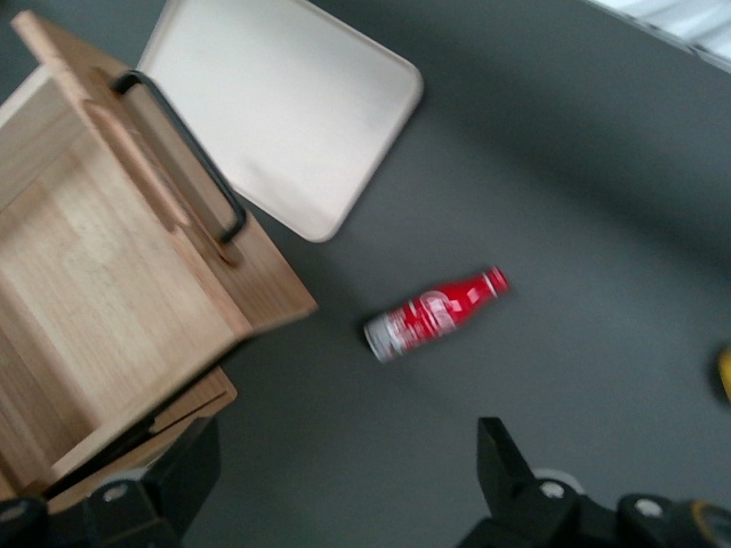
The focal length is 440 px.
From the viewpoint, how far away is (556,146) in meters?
0.540

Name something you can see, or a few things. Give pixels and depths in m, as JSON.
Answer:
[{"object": "drawer", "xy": [103, 297], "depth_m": 0.401}]

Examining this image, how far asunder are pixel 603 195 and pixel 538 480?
0.519 metres

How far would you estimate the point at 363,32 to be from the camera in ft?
1.884

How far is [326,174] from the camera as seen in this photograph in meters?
0.602

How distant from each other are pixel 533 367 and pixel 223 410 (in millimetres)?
457

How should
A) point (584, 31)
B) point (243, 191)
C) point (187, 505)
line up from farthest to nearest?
point (243, 191), point (584, 31), point (187, 505)

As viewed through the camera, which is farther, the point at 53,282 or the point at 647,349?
the point at 647,349

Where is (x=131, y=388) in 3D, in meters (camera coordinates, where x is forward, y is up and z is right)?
(0.395, -0.103, -0.216)

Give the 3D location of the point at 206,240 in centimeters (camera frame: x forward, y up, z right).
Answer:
(30.3, 2.4, -11.3)

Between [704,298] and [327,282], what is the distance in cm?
47.1

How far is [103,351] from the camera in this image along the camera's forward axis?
15.92 inches

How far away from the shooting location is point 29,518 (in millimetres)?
91

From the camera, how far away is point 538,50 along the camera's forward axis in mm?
534

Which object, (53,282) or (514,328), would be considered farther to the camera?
(514,328)

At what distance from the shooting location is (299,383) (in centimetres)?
64.1

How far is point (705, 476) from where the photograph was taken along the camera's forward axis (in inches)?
21.28

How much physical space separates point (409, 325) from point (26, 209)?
1.396 feet
